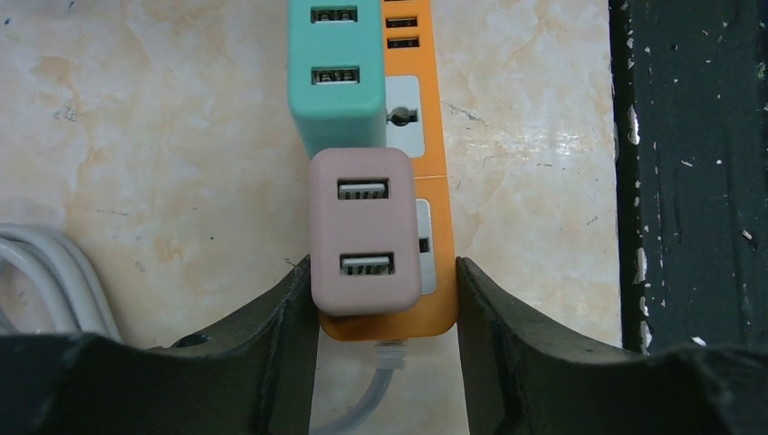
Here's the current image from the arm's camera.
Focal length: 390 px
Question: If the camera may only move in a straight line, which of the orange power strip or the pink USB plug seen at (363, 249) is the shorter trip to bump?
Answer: the pink USB plug

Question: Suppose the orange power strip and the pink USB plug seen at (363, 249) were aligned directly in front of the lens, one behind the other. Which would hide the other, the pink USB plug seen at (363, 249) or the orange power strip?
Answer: the pink USB plug

